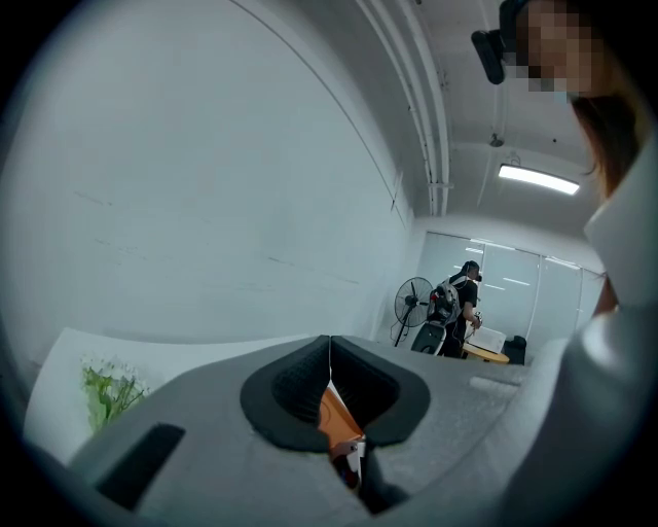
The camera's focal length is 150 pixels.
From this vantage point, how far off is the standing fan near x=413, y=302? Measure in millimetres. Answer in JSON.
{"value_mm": 2183}
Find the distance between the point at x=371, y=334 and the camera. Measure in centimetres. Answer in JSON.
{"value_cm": 221.2}
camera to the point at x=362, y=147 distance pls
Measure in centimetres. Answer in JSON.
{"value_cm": 106.3}
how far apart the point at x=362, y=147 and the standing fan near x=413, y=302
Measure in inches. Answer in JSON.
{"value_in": 85.1}
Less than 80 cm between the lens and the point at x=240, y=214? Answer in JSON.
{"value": true}
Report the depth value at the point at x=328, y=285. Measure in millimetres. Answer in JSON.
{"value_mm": 1084}
